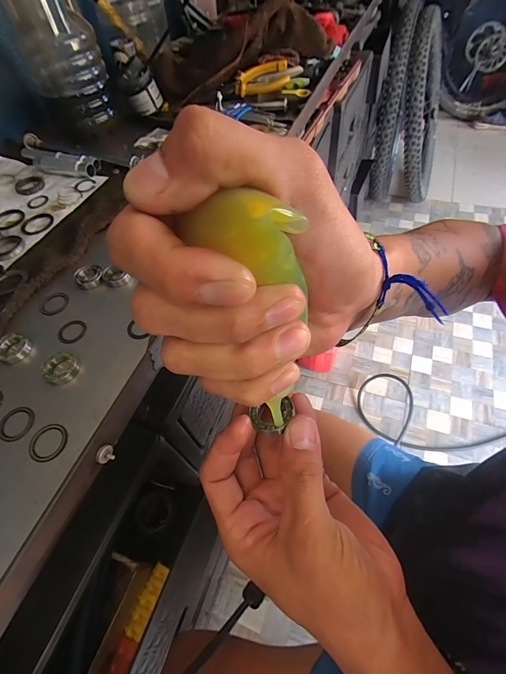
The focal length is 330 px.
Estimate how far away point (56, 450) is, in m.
0.23
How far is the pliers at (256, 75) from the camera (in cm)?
50.8
